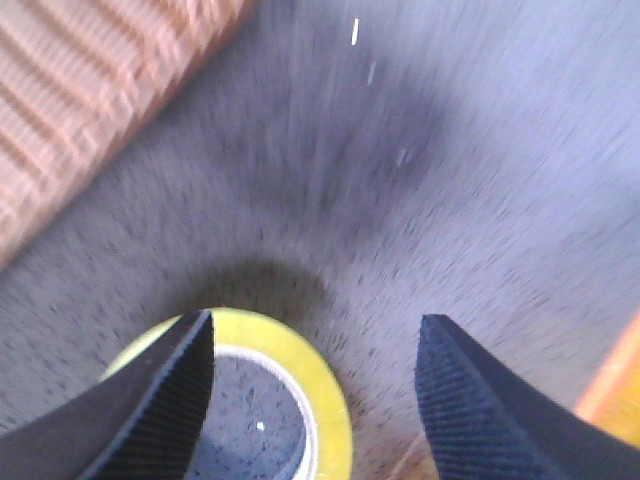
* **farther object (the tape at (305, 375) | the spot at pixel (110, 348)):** the spot at pixel (110, 348)
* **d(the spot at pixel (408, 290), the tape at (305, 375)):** 85 mm
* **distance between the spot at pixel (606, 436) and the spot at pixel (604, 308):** 235 mm
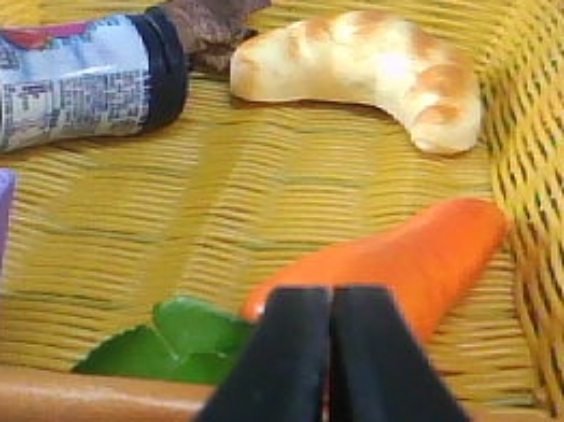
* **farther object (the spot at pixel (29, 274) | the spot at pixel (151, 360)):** the spot at pixel (29, 274)
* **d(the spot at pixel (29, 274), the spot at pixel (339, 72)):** 177 mm
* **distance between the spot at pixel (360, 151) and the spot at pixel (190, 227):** 93 mm
